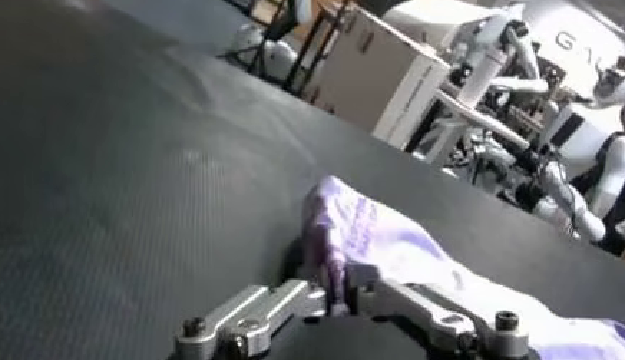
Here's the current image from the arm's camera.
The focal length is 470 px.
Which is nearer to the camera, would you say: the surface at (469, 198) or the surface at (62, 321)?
That would be the surface at (62, 321).
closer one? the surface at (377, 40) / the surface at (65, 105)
The nearer one is the surface at (65, 105).
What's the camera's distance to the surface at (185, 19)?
The camera is 403.9 centimeters from the surface at (185, 19).
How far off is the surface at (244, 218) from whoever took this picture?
27.7 centimeters.
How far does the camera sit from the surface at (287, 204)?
The surface at (287, 204) sits about 31.9 centimeters away.
